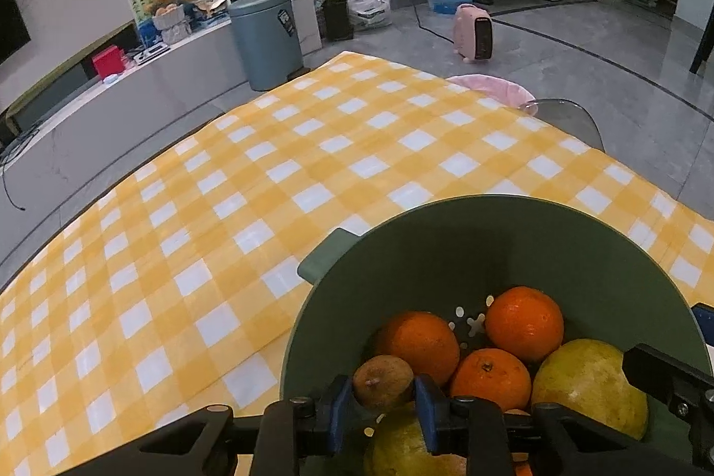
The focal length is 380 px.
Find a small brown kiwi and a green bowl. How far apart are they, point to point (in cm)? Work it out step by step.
Small brown kiwi: at (383, 381), depth ~ 14.8 cm
Green bowl: at (485, 238), depth ~ 21.1 cm
Difference in the image plane ~ 8.8 cm
Depth difference = 21.1 - 14.8 = 6.3 cm
Distance = sqrt(difference in the image plane**2 + depth difference**2) = sqrt(8.8**2 + 6.3**2) = 10.8 cm
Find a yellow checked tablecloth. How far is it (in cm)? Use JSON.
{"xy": [281, 167], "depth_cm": 35.9}
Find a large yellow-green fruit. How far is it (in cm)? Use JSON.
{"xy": [587, 386], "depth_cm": 15.6}
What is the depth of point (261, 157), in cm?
37.4
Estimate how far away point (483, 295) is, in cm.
24.0
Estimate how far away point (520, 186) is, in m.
0.31
